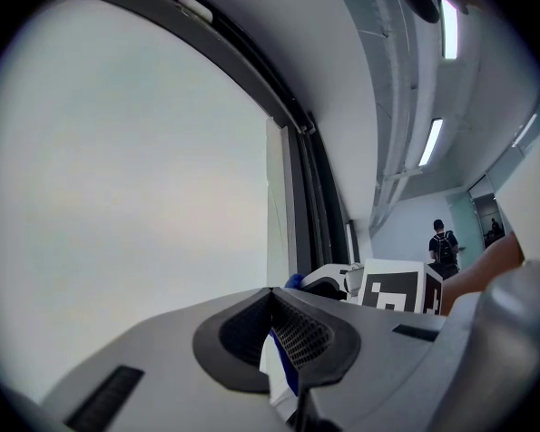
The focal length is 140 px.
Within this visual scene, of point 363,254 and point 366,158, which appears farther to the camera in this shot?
point 363,254

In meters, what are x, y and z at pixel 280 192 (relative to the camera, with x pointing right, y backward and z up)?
(0.027, -0.332, 0.057)

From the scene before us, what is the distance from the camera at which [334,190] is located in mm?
326

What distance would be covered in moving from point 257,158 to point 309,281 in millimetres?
267

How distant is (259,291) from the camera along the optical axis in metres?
0.097

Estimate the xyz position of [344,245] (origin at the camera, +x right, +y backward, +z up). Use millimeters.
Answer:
(165, -278, -65)

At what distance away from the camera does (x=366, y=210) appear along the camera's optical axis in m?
1.394

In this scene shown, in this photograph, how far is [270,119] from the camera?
1.247 ft

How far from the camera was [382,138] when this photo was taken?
719mm

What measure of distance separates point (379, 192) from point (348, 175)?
3.270 feet

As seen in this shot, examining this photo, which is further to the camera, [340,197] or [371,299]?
[340,197]

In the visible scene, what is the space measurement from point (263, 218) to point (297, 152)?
0.762 ft

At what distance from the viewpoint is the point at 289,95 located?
0.285 meters

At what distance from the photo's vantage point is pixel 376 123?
1.463ft

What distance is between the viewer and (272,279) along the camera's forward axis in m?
0.240

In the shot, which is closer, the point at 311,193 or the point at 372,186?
the point at 311,193

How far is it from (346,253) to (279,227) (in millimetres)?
158

